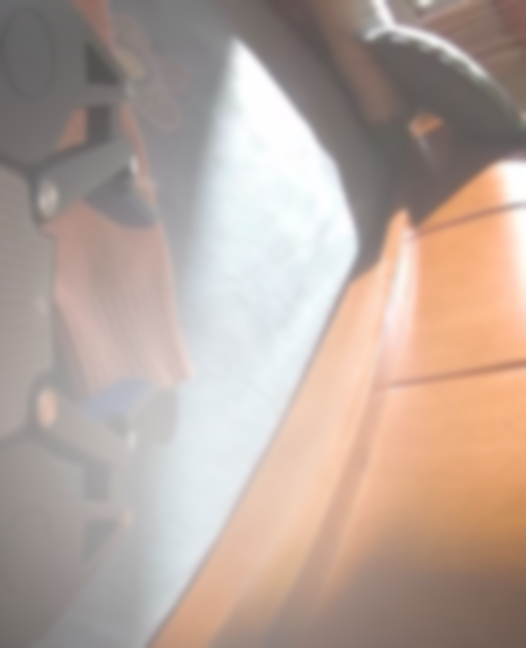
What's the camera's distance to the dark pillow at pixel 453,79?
51.4 cm
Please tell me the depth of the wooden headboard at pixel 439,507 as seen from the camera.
14.8 cm
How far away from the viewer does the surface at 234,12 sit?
39.6 cm
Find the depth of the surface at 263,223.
30.2 cm
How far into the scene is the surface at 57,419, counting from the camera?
5.9 cm
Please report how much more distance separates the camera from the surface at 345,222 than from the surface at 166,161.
19.4 cm
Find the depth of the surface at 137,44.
23.9 cm
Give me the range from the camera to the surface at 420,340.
26.7 cm
